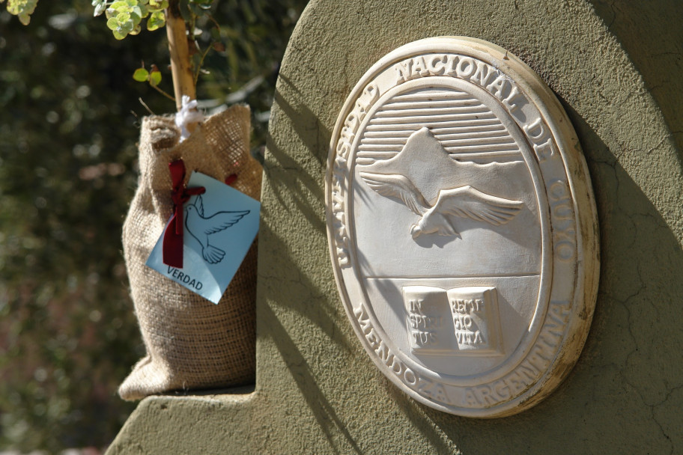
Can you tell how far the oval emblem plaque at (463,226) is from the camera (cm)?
87.5

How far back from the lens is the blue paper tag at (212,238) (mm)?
1059

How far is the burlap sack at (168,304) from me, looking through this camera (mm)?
1073

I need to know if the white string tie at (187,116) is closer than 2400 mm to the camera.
yes

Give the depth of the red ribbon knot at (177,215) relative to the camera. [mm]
1065

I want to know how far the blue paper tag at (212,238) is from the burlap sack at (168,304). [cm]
8.2

